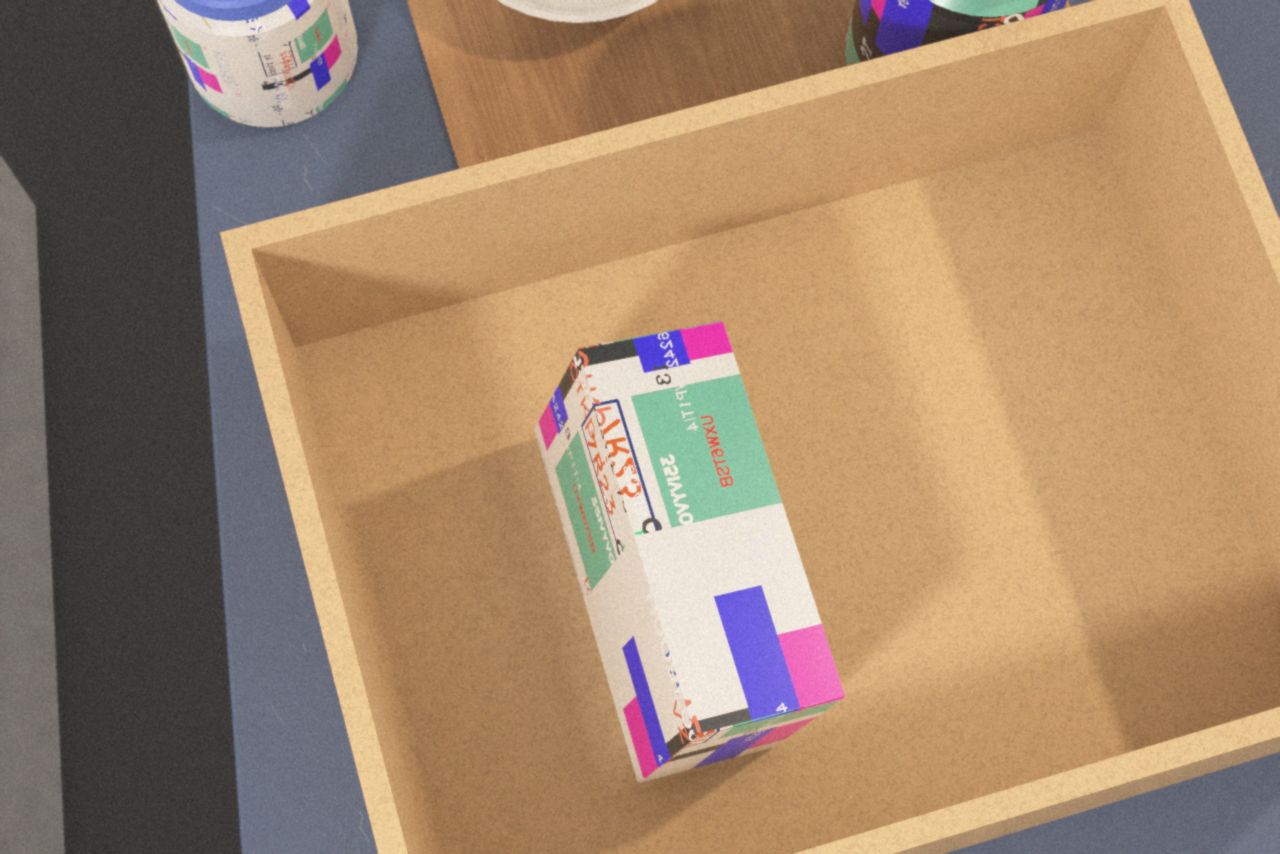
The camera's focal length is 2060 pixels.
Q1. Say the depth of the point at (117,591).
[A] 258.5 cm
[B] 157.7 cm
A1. [B]

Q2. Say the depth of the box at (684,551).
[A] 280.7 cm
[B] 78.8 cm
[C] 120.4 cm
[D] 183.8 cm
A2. [B]

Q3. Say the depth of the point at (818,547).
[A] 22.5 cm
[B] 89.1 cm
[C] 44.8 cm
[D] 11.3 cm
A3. [B]

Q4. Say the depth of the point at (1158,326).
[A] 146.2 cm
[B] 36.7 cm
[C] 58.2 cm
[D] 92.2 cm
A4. [D]

